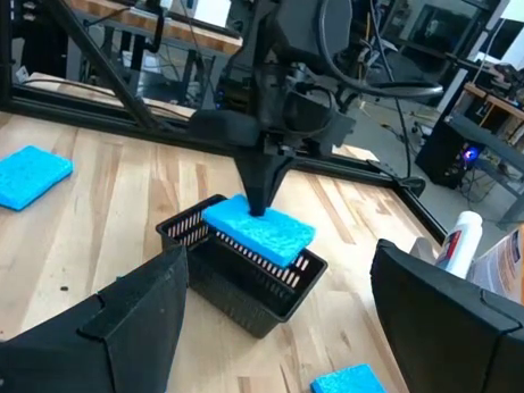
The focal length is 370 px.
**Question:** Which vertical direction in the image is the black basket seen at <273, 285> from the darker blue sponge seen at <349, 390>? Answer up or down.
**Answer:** up

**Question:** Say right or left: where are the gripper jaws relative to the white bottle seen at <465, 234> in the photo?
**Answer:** left

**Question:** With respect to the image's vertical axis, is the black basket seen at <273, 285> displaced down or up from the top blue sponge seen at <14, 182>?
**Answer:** down

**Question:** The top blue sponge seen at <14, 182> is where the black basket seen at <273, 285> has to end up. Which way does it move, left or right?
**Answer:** left

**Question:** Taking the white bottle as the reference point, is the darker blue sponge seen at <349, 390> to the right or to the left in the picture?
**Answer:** left

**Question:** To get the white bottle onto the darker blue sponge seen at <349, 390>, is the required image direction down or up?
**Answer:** down

